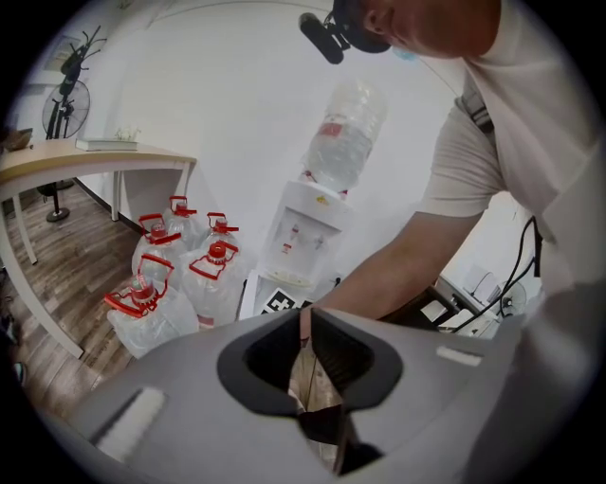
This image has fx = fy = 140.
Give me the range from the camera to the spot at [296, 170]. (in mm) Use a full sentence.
The range from the camera to the spot at [296, 170] is 719mm.

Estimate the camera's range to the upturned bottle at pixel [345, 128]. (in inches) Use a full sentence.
The distance between the lens and the upturned bottle at pixel [345, 128] is 17in.

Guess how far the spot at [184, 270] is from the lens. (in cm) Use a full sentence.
The camera is separated from the spot at [184, 270] by 40cm.

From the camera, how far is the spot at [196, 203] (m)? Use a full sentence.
The spot at [196, 203] sits 0.75m from the camera.

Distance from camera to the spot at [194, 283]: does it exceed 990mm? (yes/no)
No.

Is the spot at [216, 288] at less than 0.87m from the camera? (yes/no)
Yes.

